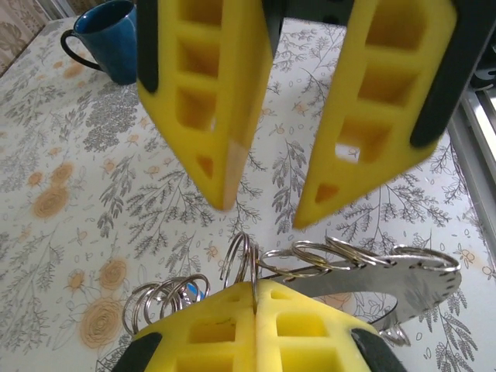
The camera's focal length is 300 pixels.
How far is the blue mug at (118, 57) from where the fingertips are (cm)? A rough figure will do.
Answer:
43
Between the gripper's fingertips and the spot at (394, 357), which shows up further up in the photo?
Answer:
the gripper's fingertips
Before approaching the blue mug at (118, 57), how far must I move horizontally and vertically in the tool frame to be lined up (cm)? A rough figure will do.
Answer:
19 left and 5 up
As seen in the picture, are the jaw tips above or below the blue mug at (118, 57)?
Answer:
below
